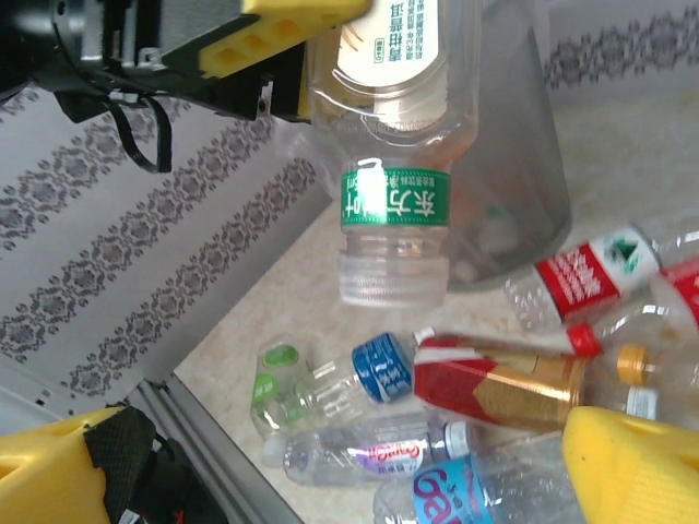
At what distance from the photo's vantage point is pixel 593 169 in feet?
1.814

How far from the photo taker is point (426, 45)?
129 millimetres

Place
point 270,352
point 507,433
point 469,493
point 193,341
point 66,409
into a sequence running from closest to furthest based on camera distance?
point 469,493 < point 507,433 < point 66,409 < point 270,352 < point 193,341

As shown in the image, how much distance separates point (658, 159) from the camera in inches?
19.87

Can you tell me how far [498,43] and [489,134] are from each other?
0.075 meters

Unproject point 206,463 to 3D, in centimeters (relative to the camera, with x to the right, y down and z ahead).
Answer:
(-18.3, 25.2, 54.5)

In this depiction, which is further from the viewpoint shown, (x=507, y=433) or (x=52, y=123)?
(x=52, y=123)

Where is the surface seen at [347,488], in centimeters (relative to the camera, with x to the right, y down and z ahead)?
(-0.2, 21.5, 41.3)

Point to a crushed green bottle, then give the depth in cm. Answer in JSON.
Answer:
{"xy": [277, 388], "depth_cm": 48.7}

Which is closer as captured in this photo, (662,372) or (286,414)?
(662,372)

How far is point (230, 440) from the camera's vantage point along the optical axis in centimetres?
55.2

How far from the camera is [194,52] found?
137 mm

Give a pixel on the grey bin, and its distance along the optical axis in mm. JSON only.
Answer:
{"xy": [530, 164], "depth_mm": 424}

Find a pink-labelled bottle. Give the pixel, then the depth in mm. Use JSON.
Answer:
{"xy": [382, 452], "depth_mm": 364}

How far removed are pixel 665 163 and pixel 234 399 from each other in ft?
2.042

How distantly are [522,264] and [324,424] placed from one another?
283 mm

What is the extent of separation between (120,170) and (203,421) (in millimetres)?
431

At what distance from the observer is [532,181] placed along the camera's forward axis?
434mm

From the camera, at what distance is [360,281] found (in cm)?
15.7

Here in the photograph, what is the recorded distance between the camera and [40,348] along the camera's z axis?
677mm
